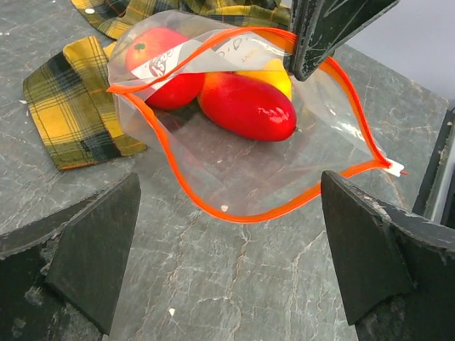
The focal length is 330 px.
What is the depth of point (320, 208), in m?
0.329
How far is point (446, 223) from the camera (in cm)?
35.0
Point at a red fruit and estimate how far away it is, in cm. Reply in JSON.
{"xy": [249, 107], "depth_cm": 34.2}
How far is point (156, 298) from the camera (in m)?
0.233
